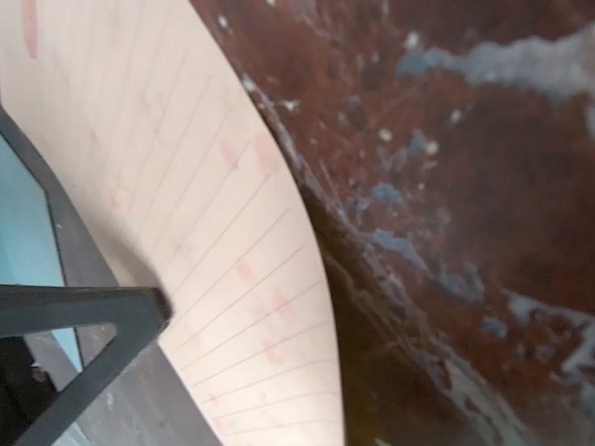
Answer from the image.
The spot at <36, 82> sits 17.6 cm from the camera.
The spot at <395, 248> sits 7.7 cm from the camera.
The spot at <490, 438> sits 7.8 cm from the camera.
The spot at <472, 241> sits 6.5 cm from the camera.
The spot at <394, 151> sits 6.9 cm from the camera.
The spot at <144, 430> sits 30.8 cm from the camera.
